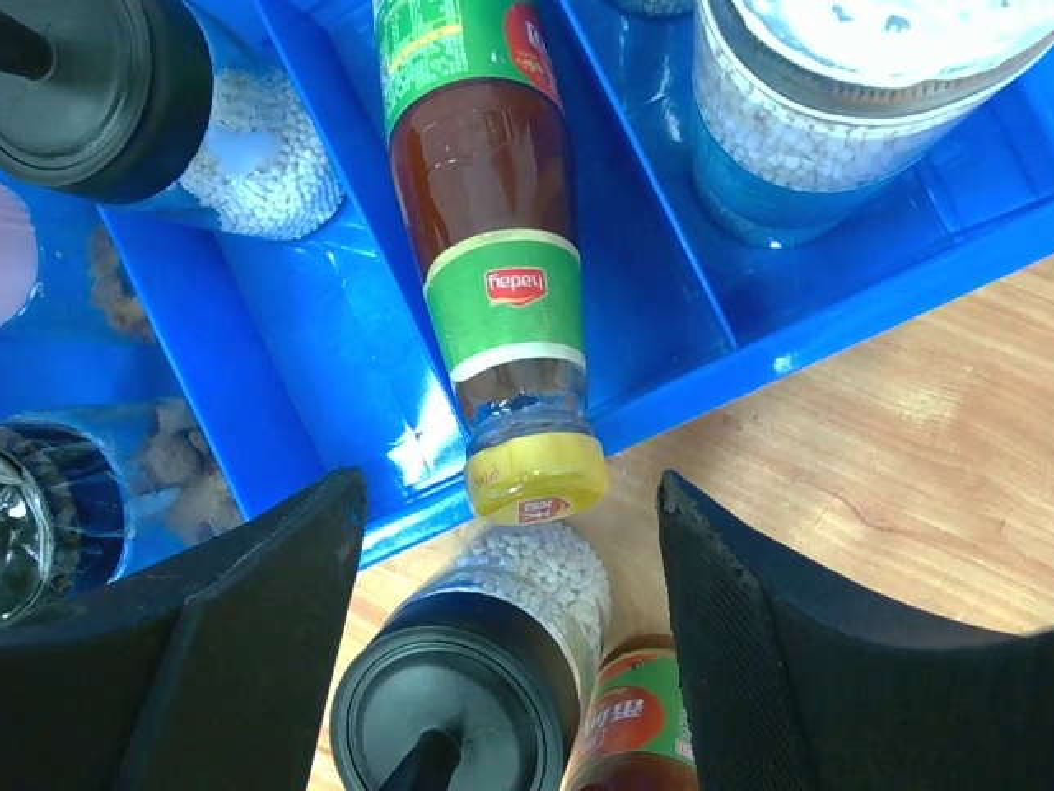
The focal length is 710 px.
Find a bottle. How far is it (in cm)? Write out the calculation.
Location: (473, 106)
Opposite edges: (420, 266), (575, 247)
Span in the image = sqrt((575 - 420)^2 + (266 - 247)^2) = 156 px
Real span: about 4.0 cm
Distance from the camera = focal length * real span / span in the image = 710 * 4.0 / 156 = 18.2 cm
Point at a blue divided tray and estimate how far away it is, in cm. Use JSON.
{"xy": [289, 322], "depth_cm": 28.9}
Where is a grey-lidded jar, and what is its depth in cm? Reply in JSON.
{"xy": [837, 83], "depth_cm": 10.4}
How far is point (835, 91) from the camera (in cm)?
10.7
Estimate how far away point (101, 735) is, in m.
0.062
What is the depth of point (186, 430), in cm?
26.9
